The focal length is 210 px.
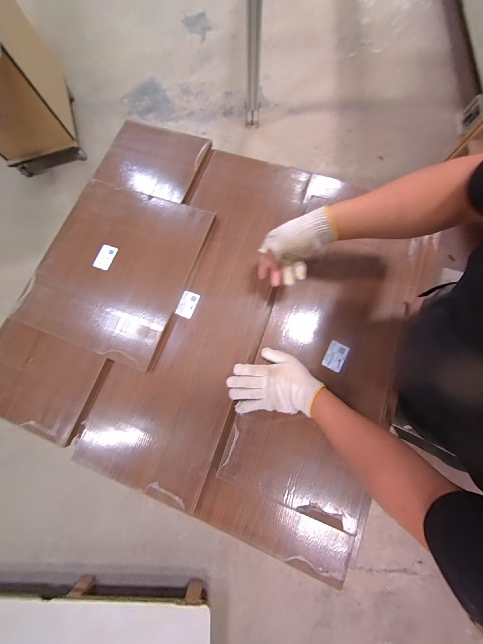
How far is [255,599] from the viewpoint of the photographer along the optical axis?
1.002 metres

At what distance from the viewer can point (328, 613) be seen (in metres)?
0.909

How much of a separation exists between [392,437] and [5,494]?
1775 mm

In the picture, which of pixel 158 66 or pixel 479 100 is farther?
pixel 158 66

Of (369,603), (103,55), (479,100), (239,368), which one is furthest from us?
(103,55)

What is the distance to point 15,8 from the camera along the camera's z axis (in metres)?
1.129

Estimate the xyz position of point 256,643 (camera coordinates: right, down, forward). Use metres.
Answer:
(0.066, 1.410, 0.930)

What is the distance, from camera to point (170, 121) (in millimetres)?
1432

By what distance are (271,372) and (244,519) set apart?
29.9 cm

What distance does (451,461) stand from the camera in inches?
15.90

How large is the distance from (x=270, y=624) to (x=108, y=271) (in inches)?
63.65

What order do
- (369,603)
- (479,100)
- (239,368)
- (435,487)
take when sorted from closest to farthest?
1. (435,487)
2. (239,368)
3. (369,603)
4. (479,100)

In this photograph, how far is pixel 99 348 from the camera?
47.3 centimetres

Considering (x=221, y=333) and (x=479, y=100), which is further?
(x=479, y=100)

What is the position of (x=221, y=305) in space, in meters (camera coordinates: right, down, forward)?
(-0.047, -0.040, 0.511)

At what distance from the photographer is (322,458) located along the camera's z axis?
0.426 metres

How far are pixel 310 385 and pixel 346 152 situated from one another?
1.595 metres

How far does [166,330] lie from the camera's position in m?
0.493

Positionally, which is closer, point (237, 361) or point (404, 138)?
point (237, 361)

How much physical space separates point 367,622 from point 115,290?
1607 millimetres

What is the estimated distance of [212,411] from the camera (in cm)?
45.6

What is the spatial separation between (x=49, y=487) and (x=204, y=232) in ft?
5.175

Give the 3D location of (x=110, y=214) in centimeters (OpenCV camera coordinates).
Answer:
(-34.0, -27.9, 55.2)
